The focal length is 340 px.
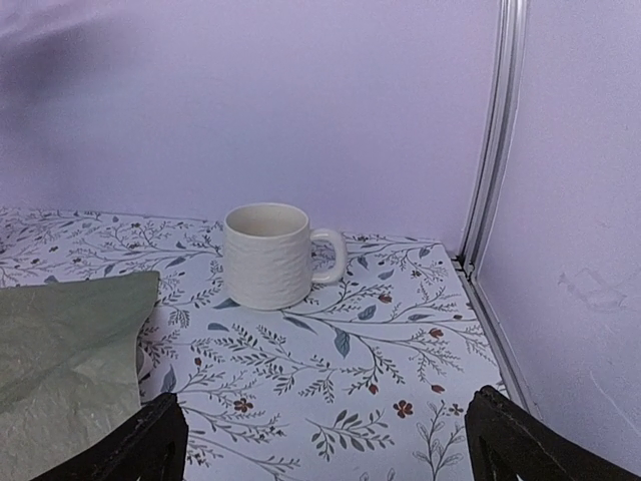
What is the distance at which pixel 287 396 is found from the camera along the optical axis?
0.253m

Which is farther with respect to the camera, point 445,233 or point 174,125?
point 445,233

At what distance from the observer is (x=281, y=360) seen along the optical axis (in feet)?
0.948

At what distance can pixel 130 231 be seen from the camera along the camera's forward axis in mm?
486

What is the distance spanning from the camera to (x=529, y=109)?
1.171 feet

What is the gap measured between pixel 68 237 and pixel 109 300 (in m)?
0.221

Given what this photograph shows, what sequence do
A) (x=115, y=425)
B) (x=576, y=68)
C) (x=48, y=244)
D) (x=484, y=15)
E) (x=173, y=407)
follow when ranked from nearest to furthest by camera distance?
1. (x=173, y=407)
2. (x=115, y=425)
3. (x=576, y=68)
4. (x=484, y=15)
5. (x=48, y=244)

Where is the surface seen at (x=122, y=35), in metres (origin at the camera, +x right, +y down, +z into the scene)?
(-0.311, -0.316, 0.402)

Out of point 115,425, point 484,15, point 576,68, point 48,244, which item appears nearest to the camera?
point 115,425

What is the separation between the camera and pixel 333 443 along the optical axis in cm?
21.6

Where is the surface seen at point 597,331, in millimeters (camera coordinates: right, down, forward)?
(238, 80, 221)

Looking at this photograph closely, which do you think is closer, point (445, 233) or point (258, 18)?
point (258, 18)

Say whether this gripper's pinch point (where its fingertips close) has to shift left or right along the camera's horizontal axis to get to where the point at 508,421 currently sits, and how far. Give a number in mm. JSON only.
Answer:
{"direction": "right", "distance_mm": 47}

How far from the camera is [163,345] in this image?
28.9 centimetres

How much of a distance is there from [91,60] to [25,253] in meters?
0.329

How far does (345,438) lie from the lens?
0.221 metres

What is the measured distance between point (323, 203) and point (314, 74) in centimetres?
19.0

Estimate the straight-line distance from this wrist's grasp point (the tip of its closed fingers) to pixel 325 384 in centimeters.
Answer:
18.7

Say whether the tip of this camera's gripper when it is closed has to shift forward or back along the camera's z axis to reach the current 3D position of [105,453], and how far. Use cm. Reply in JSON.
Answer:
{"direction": "back", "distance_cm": 3.7}

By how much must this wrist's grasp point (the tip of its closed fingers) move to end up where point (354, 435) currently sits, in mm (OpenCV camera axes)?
(22, 93, 130)

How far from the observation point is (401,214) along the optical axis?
0.508m

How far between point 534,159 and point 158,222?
55.6 cm

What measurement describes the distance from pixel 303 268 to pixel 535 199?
11.09 inches

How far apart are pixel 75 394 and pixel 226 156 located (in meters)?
0.380

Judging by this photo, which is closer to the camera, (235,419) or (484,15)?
(235,419)

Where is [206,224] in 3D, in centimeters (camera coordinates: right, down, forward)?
(-18.3, -2.2, 51.9)

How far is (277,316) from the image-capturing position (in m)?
0.342
